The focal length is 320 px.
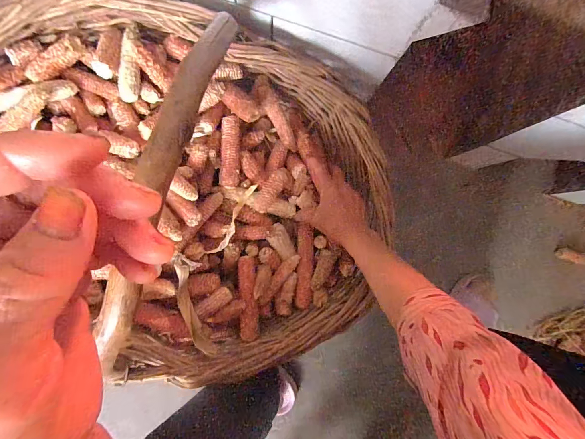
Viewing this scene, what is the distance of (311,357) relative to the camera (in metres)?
0.66

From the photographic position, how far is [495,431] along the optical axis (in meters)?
0.21

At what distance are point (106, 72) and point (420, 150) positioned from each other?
1.822 feet

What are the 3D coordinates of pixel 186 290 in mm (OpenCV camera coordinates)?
(-153, 103, 465)

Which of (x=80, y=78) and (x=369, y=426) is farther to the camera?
(x=369, y=426)

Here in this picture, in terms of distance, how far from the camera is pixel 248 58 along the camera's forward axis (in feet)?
1.36

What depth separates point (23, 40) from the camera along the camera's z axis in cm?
39.0

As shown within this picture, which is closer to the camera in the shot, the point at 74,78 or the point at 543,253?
the point at 74,78

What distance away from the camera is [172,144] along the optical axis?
0.23m

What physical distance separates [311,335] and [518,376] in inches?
10.23

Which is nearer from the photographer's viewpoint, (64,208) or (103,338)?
(64,208)

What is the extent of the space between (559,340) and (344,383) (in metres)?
0.46

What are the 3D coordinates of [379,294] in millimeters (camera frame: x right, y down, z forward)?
(100, 87, 371)

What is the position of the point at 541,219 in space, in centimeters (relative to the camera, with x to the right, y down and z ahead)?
(56.2, 0.0, 72.7)

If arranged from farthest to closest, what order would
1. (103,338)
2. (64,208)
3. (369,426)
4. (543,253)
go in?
(543,253) → (369,426) → (103,338) → (64,208)

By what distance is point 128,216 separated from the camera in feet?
0.36

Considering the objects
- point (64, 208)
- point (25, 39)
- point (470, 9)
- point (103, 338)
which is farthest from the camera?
point (25, 39)

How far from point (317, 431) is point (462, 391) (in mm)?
502

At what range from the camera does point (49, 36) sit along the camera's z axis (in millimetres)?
409

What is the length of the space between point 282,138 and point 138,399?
0.58m

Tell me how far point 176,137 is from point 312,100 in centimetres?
32.5

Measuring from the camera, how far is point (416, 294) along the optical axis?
0.33m

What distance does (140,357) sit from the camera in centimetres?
39.4
